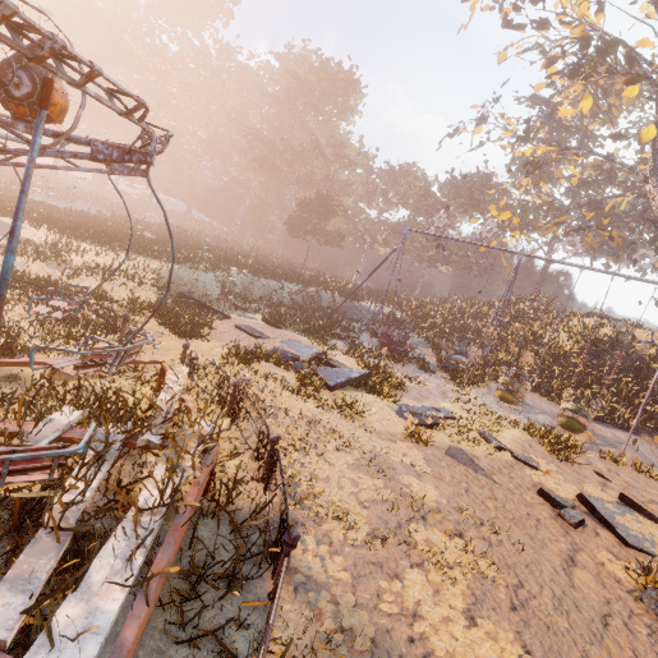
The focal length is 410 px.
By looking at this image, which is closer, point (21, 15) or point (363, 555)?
point (21, 15)

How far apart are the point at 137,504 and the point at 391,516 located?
149 inches

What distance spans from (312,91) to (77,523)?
58.2 m

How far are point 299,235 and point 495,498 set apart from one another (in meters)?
42.2

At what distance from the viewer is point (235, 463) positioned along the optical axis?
622 cm

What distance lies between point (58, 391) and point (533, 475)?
1015cm

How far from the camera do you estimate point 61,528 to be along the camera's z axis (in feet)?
10.5

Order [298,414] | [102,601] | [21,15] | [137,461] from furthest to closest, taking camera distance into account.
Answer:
[298,414]
[137,461]
[102,601]
[21,15]

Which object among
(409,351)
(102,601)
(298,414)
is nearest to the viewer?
(102,601)

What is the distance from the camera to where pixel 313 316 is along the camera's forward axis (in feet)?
71.0

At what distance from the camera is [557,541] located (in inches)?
284

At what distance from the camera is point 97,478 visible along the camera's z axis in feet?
13.1

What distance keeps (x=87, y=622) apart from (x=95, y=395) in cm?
459

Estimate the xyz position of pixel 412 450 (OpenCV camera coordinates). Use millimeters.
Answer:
(1893, 2749, 9150)

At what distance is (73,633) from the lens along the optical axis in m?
2.53

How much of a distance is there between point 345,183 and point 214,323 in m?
46.7

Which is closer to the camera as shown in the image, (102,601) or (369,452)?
(102,601)

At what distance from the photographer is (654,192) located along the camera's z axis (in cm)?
2323

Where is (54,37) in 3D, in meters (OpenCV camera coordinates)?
(-1.40, -1.48, 2.15)

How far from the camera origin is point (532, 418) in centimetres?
1582

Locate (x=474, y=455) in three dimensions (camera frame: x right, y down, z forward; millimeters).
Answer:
(3650, 3163, 10047)

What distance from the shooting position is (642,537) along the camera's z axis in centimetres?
807

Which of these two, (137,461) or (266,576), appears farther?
(137,461)
